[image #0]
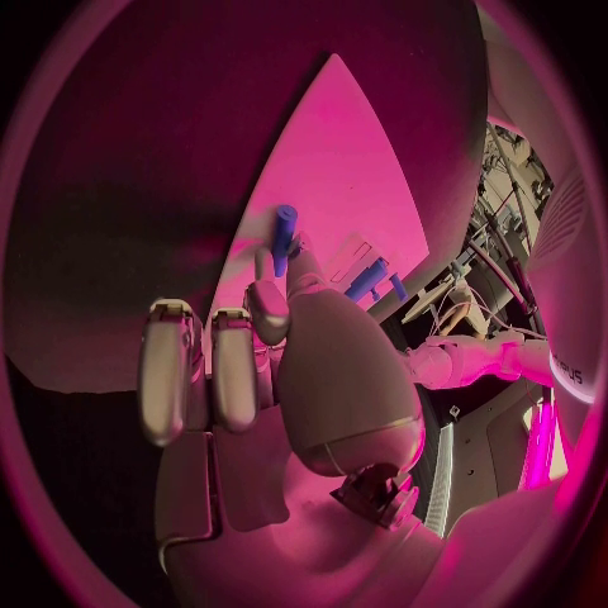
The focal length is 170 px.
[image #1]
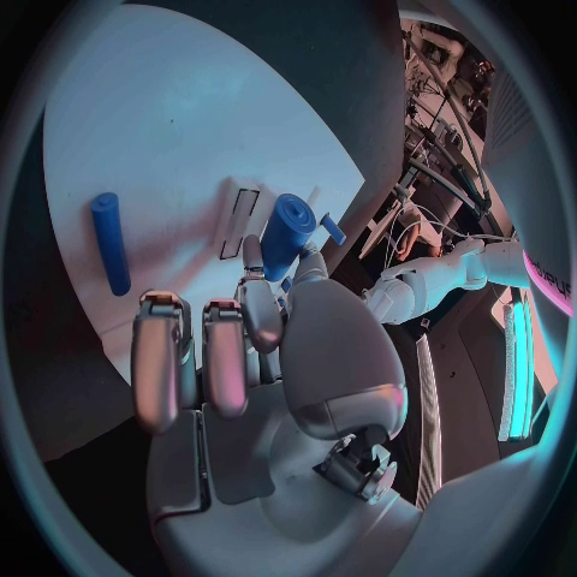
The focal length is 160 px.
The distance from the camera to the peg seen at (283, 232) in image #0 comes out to 112 mm.
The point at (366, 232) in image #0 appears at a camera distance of 167 mm.
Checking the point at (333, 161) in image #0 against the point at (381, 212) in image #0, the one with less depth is the point at (333, 161) in image #0.
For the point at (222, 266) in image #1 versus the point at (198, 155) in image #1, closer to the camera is the point at (198, 155) in image #1.
